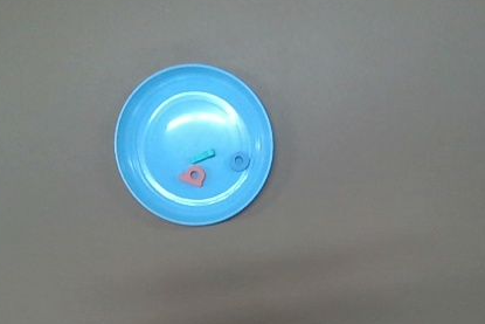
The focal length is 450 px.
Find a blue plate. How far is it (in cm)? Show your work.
Location: (157, 186)
Edge pixels: (194, 64), (194, 226)
Size in the image = 226 − 64 = 162 px
Real size ≈ 20.1 cm
Distance = focal length × real size / size in the image = 450 × 20.1 / 162 = 55.8 cm
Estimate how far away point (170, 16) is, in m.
0.562
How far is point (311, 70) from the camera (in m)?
0.570
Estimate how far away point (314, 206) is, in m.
0.599
